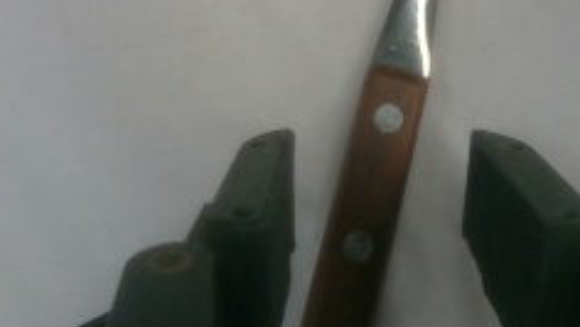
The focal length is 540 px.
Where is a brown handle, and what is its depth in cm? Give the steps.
Location: (374, 165)
Edges: (322, 246), (386, 261)
Apparent size = √((386 − 322)² + (261 − 246)²) = 66 px
True size ≈ 1.4 cm
Distance = focal length × true size ÷ apparent size = 540 × 1.4 ÷ 66 = 11.5 cm
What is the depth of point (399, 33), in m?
0.118
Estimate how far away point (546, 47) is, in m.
0.119
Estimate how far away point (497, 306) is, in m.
0.084
